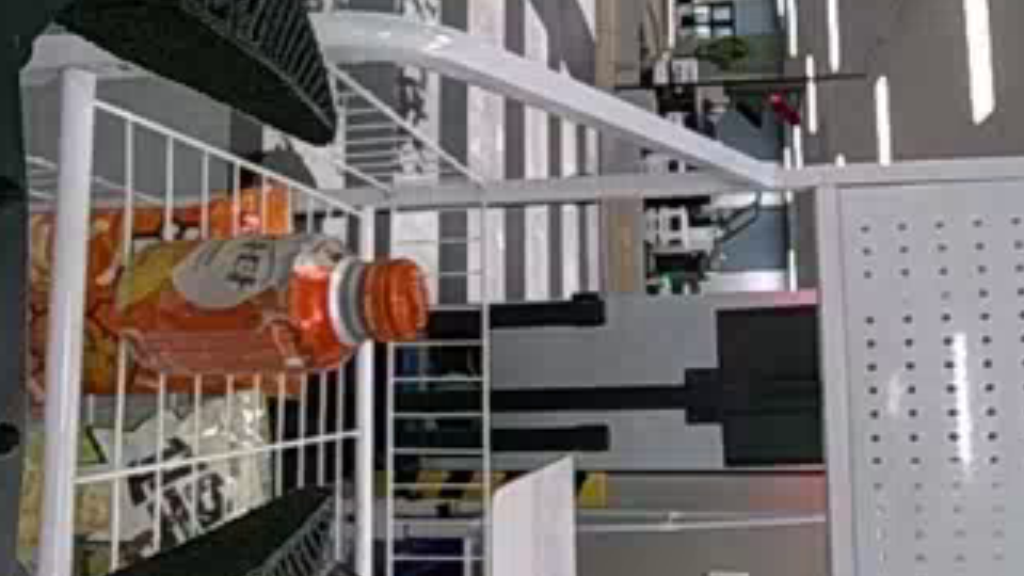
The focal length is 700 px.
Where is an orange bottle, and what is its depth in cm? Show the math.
Position in the image: (248, 305)
Endpoints: (116, 303), (427, 303)
Size in pixels = 427 − 116 = 311 px
Real size ≈ 13.6 cm
Distance = focal length × real size / size in pixels = 700 × 13.6 / 311 = 30.6 cm
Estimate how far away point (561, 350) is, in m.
2.208
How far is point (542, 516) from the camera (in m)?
1.412
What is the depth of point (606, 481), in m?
2.139
